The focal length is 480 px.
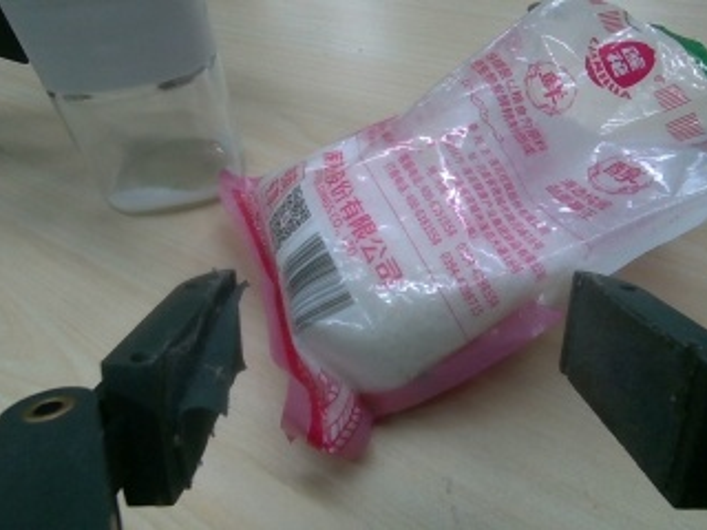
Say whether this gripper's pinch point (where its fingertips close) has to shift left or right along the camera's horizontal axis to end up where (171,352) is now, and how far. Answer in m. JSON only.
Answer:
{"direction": "left", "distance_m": 0.035}

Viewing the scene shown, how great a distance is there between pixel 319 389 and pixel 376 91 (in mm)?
247

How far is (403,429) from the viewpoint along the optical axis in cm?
16.3

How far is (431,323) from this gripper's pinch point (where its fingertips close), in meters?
0.033

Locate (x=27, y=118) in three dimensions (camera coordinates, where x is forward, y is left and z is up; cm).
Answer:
(32.7, 22.2, 10.0)

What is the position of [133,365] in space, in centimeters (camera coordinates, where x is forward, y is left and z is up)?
(6.2, 2.8, -1.3)

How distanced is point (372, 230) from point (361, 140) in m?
0.045

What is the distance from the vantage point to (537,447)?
156 millimetres

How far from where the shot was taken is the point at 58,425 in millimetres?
57

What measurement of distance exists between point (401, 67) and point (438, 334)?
27.1 cm

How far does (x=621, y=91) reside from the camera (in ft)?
0.547

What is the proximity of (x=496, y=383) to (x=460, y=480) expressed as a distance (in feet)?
0.125

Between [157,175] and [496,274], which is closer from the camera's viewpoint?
[496,274]

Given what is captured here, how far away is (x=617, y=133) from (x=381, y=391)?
11.8 centimetres

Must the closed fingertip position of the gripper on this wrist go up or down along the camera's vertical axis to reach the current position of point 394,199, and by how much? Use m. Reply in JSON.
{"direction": "up", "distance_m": 0.027}

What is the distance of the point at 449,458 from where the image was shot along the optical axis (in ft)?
0.509

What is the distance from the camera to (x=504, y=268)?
13.9 cm

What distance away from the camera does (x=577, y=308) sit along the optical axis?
3.79 inches

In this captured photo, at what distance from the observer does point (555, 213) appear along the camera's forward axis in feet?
0.481

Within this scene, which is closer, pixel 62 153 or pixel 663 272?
pixel 663 272

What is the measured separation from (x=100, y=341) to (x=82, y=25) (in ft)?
0.411

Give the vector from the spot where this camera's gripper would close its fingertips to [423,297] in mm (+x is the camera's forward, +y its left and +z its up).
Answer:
(28, -11, -3)

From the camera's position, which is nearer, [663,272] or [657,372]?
[657,372]

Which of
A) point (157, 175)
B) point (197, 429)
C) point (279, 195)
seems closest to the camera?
point (197, 429)

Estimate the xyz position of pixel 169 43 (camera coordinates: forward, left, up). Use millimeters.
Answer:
(204, 79, 95)

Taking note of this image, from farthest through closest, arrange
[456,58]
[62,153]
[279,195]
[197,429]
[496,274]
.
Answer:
[456,58]
[62,153]
[279,195]
[496,274]
[197,429]

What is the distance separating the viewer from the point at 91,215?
0.822 ft
